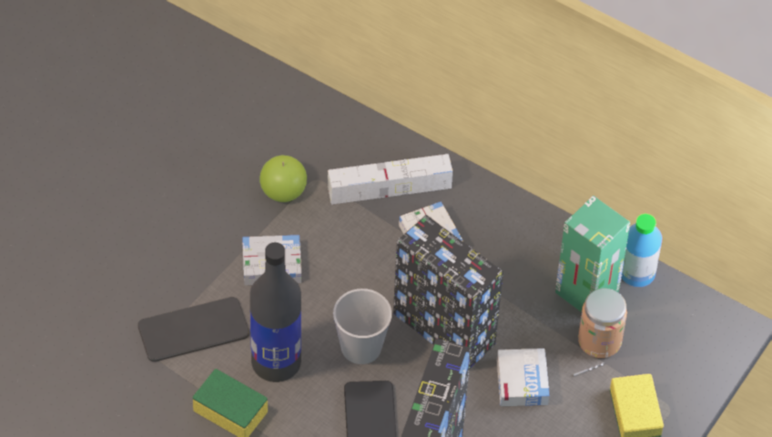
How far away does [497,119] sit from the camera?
4.909 metres

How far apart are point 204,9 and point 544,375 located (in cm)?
111.6

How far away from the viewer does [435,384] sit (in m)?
4.113

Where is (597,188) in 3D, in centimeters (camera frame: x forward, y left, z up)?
(488.9, -35.3, 4.9)

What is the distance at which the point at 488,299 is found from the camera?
14.268 feet

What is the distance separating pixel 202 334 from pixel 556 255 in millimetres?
571

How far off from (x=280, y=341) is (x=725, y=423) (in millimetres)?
1148

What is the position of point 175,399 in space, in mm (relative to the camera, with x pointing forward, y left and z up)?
(4423, 318, -273)

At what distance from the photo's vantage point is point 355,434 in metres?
4.385

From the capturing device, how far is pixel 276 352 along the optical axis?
4.374m

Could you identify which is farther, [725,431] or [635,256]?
[725,431]

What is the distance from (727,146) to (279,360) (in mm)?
797

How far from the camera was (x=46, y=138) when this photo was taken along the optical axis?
15.396 ft

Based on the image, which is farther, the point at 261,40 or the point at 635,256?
the point at 261,40

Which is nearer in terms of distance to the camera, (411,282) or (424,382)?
(424,382)

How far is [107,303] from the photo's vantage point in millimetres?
4517

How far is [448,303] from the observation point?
4.366m
